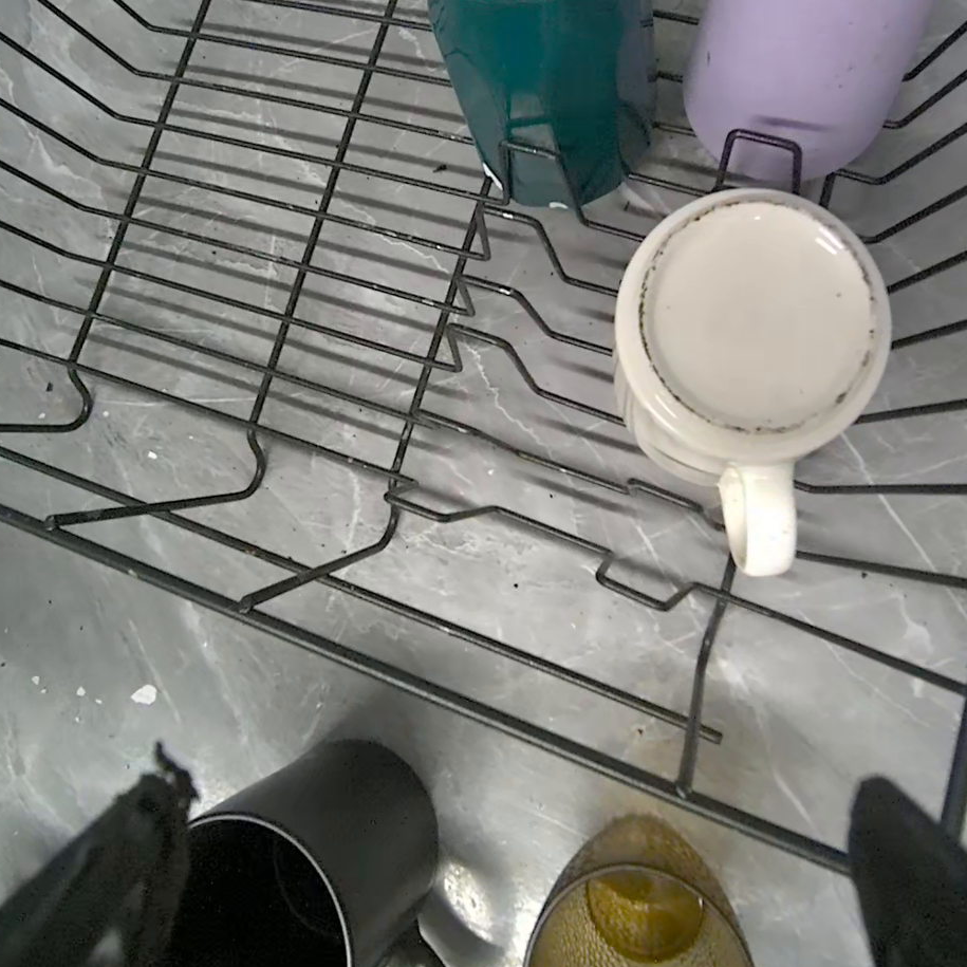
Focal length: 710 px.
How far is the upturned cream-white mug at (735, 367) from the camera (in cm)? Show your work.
Actual span ≈ 7.6 cm
Edge pixels: (617, 310), (852, 425)
Apparent span = √((852 - 617)² + (425 - 310)²) = 262 px
Depth = focal length × actual span / apparent span = 710 × 7.6 / 262 = 20.6 cm
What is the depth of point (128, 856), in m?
0.081
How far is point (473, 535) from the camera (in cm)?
33.0
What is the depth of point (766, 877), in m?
0.284
